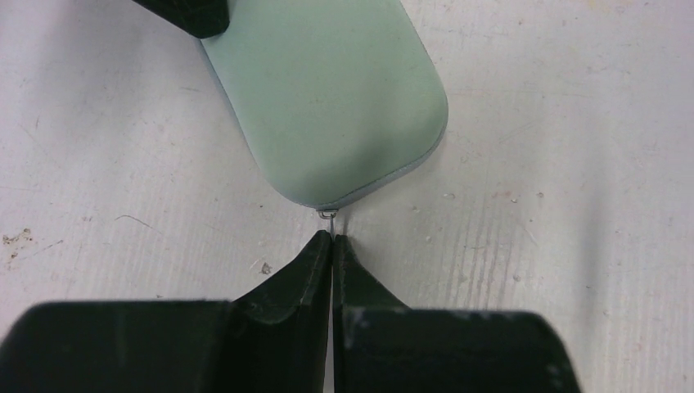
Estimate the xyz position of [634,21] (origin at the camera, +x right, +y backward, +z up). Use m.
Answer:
(0.127, -0.154, 0.079)

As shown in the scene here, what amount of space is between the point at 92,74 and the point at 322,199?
153mm

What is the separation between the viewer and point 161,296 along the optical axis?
0.527 ft

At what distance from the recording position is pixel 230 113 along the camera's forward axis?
169 millimetres

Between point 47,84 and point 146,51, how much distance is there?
0.056 meters

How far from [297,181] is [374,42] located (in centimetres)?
4.8

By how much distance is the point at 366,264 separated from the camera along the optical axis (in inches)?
6.01

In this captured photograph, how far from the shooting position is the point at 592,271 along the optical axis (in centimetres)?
14.3

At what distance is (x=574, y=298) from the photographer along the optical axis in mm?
142

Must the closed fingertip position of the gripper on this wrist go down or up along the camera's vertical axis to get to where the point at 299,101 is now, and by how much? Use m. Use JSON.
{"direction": "up", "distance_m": 0.047}

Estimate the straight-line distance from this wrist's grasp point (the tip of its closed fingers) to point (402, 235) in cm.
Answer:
3.0

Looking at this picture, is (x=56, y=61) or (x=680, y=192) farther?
(x=56, y=61)

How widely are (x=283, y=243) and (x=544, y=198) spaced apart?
11.4cm

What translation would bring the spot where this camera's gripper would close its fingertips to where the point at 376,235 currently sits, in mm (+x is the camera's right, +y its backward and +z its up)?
(19, -4, 2)

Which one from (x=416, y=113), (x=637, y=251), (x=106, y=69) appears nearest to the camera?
(x=416, y=113)

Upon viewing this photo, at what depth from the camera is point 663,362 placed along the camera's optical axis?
136 millimetres

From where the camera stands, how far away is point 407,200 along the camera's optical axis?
15.4cm

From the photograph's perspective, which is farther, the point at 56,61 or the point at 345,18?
the point at 56,61

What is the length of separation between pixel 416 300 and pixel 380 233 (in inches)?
1.25

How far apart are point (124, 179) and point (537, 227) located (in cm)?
19.0

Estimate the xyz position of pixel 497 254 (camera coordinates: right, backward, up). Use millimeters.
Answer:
(64, -148, -22)

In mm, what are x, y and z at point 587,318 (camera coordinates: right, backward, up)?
(98, -141, -47)

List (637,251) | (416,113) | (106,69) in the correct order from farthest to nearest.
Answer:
1. (106,69)
2. (637,251)
3. (416,113)

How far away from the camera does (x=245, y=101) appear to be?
0.362ft

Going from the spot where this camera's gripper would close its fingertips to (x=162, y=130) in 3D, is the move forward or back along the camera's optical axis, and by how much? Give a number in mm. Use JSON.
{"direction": "forward", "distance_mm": 21}

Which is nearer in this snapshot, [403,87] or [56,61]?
[403,87]

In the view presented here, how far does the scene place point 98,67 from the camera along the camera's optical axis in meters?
0.179
